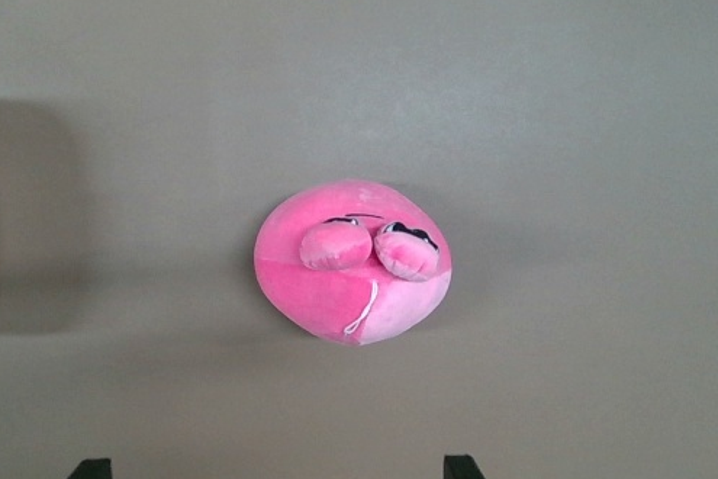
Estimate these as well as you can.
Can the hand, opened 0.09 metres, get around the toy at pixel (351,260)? nope
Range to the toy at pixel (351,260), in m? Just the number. 0.425
